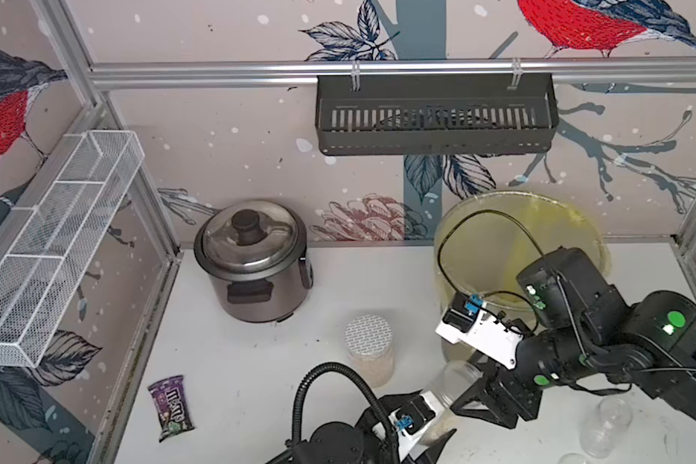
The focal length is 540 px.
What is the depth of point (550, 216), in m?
0.914
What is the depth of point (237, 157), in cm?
111.0
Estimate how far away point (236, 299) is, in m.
0.982
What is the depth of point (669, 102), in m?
1.015
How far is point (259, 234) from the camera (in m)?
0.993
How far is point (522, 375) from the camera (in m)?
0.569
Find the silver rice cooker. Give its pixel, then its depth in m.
(252, 252), 0.987 m
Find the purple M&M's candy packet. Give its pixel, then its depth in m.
(173, 418), 0.947 m
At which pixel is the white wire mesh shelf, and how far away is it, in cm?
(103, 161), 94.7 cm
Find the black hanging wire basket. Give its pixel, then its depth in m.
(402, 114), 1.080 m
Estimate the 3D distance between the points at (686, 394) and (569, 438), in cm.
52.6
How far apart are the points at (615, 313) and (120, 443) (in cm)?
85.3
